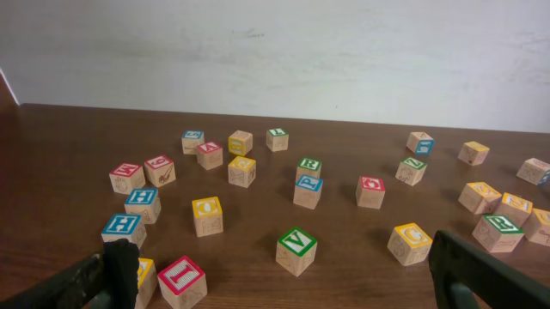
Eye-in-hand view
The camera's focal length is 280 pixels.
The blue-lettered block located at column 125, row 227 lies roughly 252 mm from the fingertips.
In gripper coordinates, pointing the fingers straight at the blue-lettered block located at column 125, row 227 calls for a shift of 157 mm to the left and 123 mm down.
